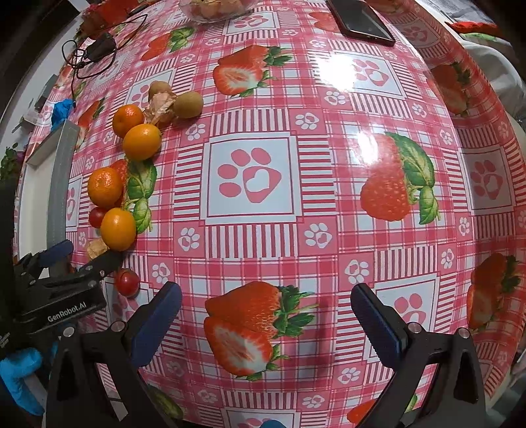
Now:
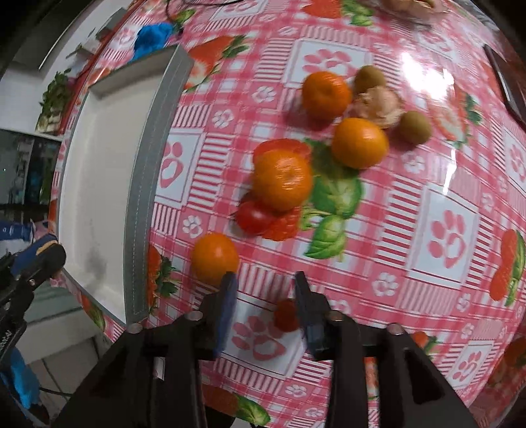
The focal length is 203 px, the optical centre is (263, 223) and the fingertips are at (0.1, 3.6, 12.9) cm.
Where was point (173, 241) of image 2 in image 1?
[76, 254]
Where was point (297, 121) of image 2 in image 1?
[122, 147]
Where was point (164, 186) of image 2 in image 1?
[69, 219]
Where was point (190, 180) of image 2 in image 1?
[78, 209]
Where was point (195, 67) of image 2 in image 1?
[80, 131]
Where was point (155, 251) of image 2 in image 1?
[70, 266]
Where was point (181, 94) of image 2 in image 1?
[73, 154]
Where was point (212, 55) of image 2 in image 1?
[88, 119]
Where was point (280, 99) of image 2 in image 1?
[115, 136]
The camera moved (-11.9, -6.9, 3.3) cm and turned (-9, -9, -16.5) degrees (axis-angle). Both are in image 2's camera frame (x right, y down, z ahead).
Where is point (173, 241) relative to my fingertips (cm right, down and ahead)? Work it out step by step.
Same point in image 1: (76, 254)
Lens distortion: too large to triangulate
Estimated depth ≈ 16.7 cm
Right of the camera ≈ -8.0 cm
Down from the camera ≈ 1.6 cm
Offset = (right, down, depth) - fingertips = (-8.0, 1.6, 16.7) - (0.1, 3.6, 12.9) = (-8.1, -2.0, 3.8) cm
If I closed now, would that point be between the fingertips? no
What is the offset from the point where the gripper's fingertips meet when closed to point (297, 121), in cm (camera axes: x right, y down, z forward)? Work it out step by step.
Same point in image 1: (122, 147)
Lens distortion: too large to triangulate
Estimated depth ≈ 13.7 cm
Right of the camera ≈ 2.5 cm
Down from the camera ≈ -7.6 cm
Offset = (right, down, depth) - fingertips = (2.5, -7.6, 13.7) - (0.1, 3.6, 12.9) = (2.4, -11.2, 0.8) cm
If I closed now, would that point be between the fingertips? no
